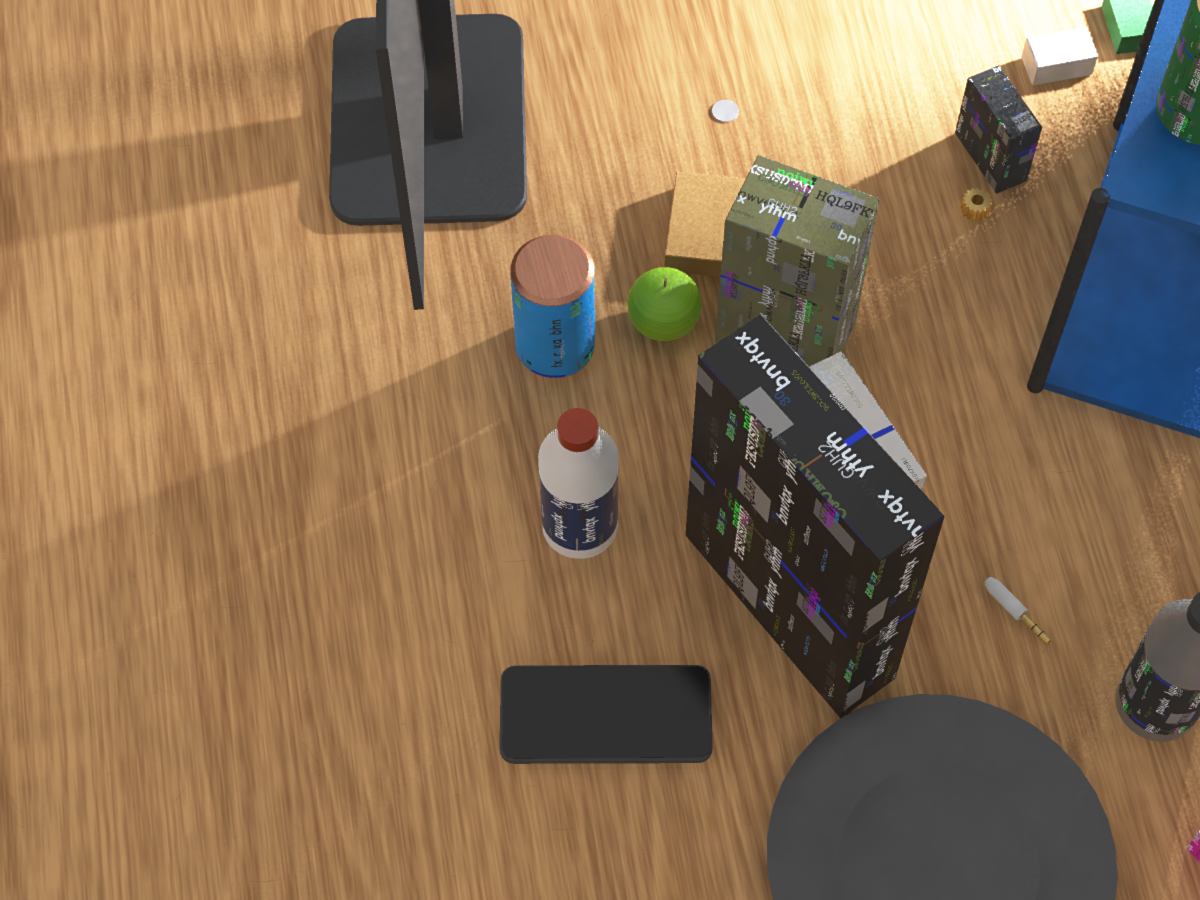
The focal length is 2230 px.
the gear at (980, 205) depth value (centimeters): 190
foreground pick, the box at (806, 515) vs the surface at (585, 336): box at (806, 515)
the plug at (1014, 606) depth (centimeters): 173
